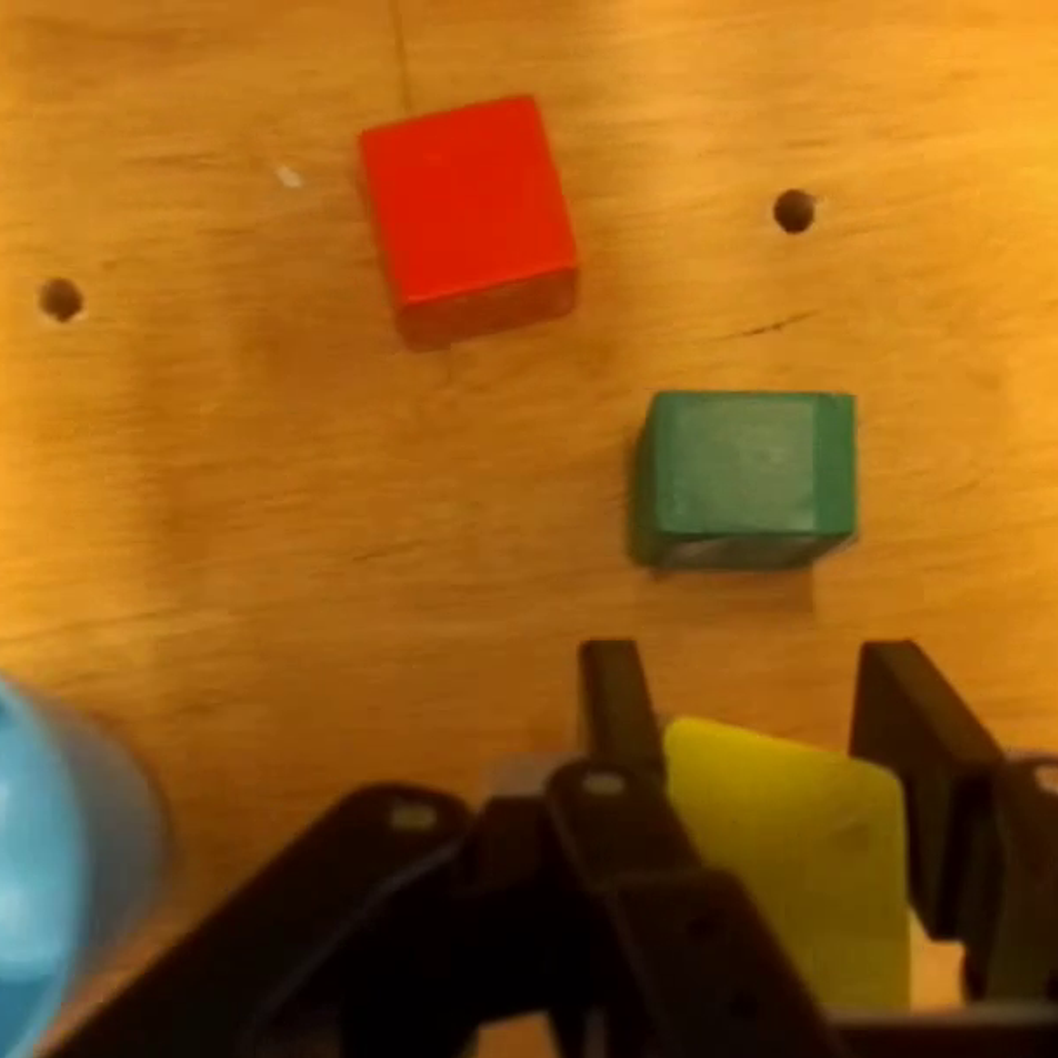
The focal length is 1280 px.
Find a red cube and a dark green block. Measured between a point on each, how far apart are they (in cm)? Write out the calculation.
Red cube: pixel (460, 171), depth ≈ 25.0 cm
Dark green block: pixel (747, 458), depth ≈ 23.4 cm
Gap in the image plane ≈ 7.9 cm
Depth gap = 25.0 − 23.4 = 1.6 cm
Distance = √(gap in the image plane² + depth gap²) = √(7.9² + 1.6²) = 8.1 cm
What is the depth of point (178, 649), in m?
0.27
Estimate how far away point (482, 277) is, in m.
0.25
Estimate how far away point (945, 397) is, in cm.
27.8
